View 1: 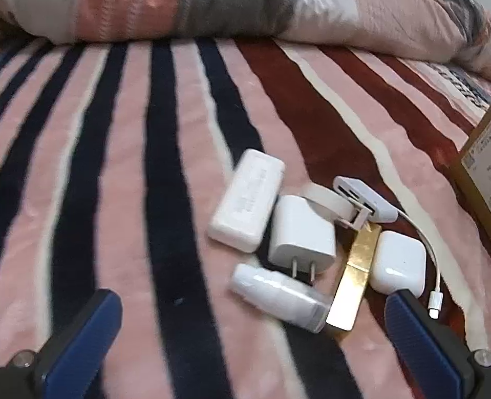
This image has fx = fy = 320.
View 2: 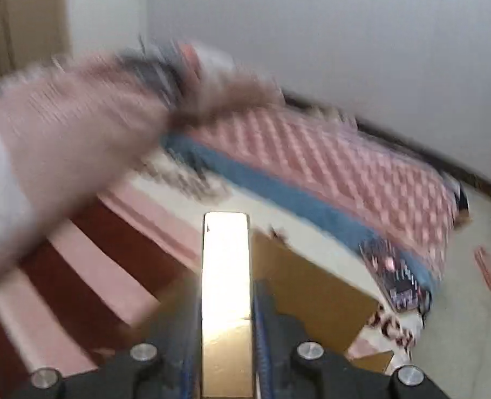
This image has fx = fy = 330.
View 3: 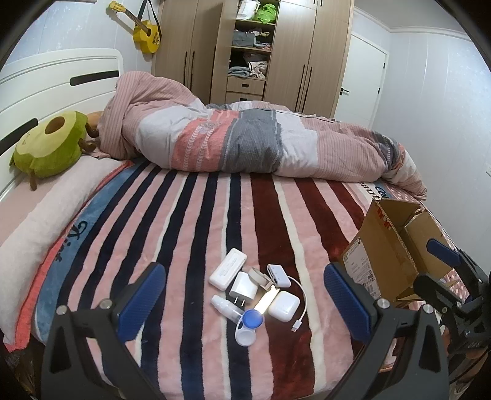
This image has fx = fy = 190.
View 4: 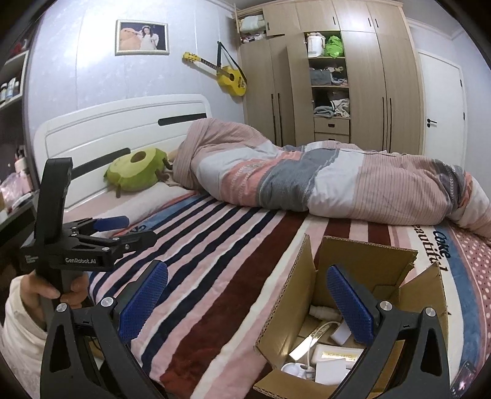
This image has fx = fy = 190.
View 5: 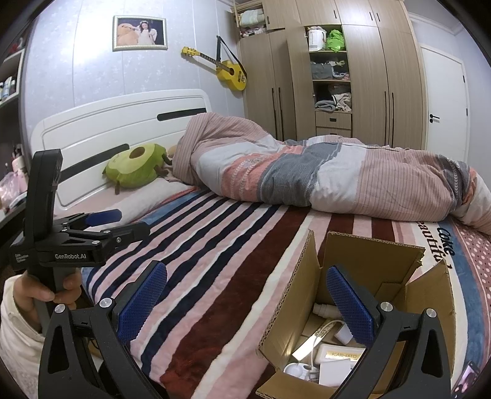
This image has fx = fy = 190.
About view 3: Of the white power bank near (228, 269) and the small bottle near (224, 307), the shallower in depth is the small bottle.
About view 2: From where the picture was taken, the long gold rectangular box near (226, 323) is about 10.2 cm away.
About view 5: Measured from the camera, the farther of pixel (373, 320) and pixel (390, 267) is pixel (390, 267).
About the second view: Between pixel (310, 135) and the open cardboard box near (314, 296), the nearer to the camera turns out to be the open cardboard box near (314, 296).
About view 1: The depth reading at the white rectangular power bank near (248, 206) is 21.4 cm.
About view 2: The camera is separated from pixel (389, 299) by 48.7 cm.
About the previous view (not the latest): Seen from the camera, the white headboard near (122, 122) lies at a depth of 91.8 cm.
